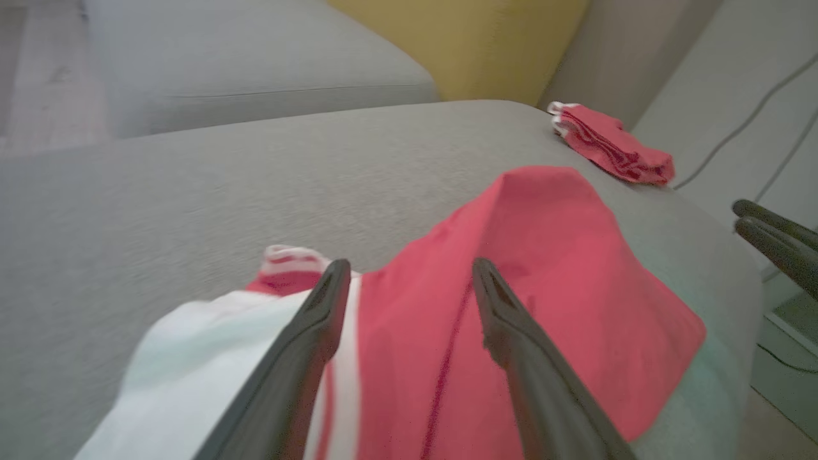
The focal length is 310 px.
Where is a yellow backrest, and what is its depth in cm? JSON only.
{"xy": [487, 43], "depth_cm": 61.5}
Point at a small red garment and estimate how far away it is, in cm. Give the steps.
Pixel: (592, 131)
Edge pixels: (549, 104), (668, 182)
Span in pixels = √((668 - 549)² + (182 - 104)²) = 142 px
Real span ≈ 20.1 cm
Distance from the camera = focal length × real span / span in pixels = 310 × 20.1 / 142 = 43.9 cm
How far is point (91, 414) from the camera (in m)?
0.116
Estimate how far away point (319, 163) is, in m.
0.263
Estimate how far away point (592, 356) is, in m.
0.174
